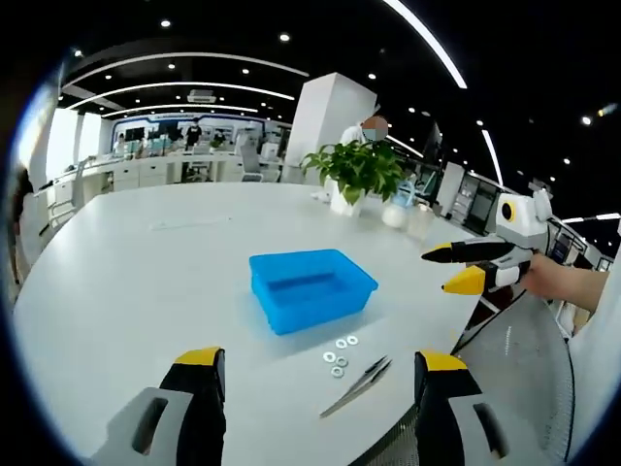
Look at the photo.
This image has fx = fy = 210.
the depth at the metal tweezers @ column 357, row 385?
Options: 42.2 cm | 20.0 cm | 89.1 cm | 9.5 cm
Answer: 20.0 cm
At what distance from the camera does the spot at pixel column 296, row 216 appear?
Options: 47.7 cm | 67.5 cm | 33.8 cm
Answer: 67.5 cm
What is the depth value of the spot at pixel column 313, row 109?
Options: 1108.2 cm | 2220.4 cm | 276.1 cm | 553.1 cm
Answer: 276.1 cm
